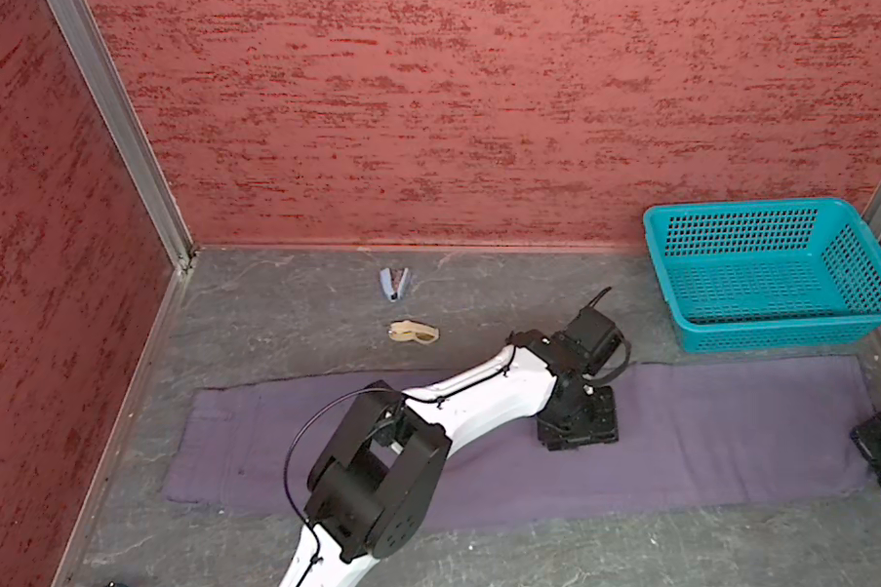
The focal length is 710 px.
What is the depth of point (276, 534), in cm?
90.9
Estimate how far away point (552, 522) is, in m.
0.93
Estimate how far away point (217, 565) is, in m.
0.89
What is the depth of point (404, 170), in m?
1.13
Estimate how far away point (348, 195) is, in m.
1.17
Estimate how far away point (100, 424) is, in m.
1.03
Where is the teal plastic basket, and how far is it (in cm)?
(773, 270), 121.4 cm
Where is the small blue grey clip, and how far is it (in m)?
(391, 280), 1.171 m
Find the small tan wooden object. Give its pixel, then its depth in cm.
(405, 330), 110.4 cm
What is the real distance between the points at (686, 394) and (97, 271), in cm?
88.7
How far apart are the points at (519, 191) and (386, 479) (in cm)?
69.3
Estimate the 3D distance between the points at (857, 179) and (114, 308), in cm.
119.8
